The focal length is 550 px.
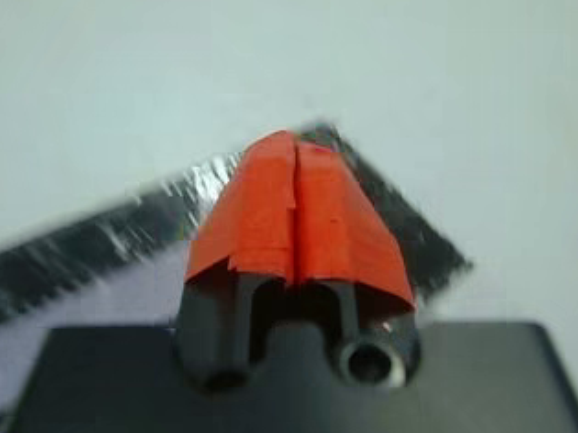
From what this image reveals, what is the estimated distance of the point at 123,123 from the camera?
0.174m

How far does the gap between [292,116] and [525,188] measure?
0.313ft

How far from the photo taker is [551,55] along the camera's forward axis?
0.302 meters

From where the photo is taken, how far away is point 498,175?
214mm

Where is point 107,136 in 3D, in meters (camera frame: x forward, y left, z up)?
(0.168, 0.055, 0.024)

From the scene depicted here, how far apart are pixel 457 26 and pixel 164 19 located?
16.0 cm

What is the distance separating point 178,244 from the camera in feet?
0.434

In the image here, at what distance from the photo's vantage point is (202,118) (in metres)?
0.186

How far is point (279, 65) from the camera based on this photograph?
0.220 metres

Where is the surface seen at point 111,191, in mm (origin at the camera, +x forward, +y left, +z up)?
(155, 50, 7)

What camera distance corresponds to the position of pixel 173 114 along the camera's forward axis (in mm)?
184

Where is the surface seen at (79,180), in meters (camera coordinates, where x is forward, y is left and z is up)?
(0.155, 0.058, 0.010)

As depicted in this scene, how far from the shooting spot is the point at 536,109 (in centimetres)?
25.7

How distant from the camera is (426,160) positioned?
20.7 cm
